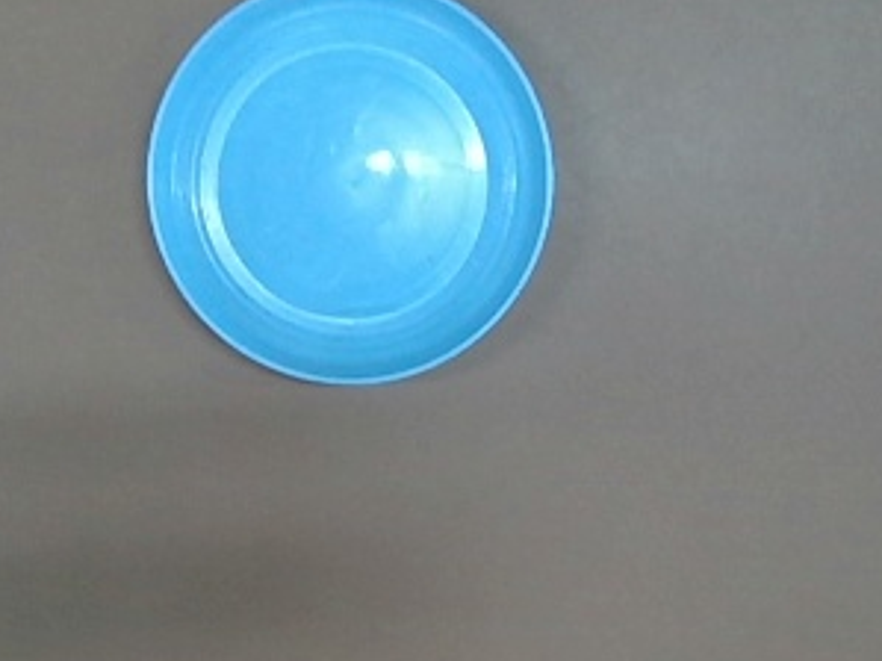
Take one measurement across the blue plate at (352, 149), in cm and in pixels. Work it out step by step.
True span: about 19.8 cm
Edges: (148, 178), (553, 178)
Apparent span = 553 - 148 = 405 px
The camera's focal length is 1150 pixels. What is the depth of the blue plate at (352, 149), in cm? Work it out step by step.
Distance from the camera = focal length * true span / apparent span = 1150 * 19.8 / 405 = 56.2 cm
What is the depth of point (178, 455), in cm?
59.9
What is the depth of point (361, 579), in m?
0.604
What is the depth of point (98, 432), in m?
0.598
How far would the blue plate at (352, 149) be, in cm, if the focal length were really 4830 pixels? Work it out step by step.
Distance from the camera = focal length * true span / apparent span = 4830 * 19.8 / 405 = 236.1 cm
